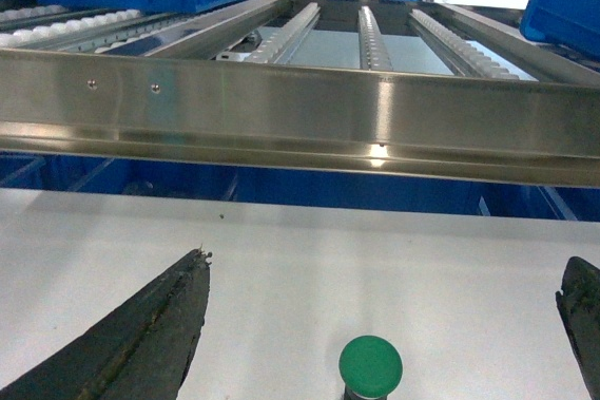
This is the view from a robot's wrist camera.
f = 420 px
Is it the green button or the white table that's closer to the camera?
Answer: green button
